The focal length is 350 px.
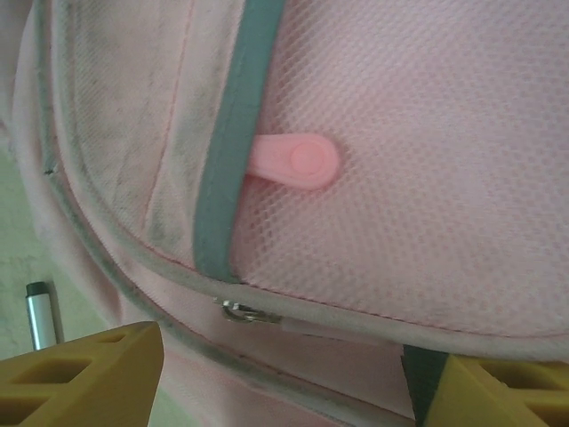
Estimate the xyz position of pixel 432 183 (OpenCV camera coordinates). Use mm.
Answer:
(32, -6, 74)

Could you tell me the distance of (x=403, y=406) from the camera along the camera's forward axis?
0.102m

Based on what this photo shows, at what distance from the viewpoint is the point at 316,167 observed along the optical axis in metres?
0.077

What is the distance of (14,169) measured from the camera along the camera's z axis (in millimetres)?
218

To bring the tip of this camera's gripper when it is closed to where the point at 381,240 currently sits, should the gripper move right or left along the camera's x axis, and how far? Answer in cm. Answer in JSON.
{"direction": "right", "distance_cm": 2.1}

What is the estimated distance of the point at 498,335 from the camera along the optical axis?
0.226 feet

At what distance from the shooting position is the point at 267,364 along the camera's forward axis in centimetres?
10.9

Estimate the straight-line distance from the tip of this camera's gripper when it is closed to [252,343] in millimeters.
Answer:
20

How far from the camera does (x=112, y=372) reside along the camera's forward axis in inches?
2.70

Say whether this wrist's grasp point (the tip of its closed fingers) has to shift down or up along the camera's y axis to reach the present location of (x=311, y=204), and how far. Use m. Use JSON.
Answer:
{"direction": "up", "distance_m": 0.036}

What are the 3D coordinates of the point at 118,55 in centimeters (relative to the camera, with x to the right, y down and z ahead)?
(-4.7, -4.5, 10.0)

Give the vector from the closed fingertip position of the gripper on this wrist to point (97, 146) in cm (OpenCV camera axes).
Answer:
(-5.4, -5.2, 0.6)

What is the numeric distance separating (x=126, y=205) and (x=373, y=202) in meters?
0.065

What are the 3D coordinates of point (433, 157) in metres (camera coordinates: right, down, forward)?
(0.032, -0.012, 0.075)

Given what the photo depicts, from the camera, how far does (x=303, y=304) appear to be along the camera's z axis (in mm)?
77

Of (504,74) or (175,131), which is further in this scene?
(175,131)

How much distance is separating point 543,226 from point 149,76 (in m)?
0.103

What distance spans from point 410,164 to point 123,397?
79 millimetres

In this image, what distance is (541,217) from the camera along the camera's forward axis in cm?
7.0

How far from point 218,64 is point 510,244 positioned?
77 millimetres

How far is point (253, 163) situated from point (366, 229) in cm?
2.9

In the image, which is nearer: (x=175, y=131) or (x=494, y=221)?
(x=494, y=221)

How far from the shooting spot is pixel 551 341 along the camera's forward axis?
6.6 centimetres

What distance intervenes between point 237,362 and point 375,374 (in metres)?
0.042
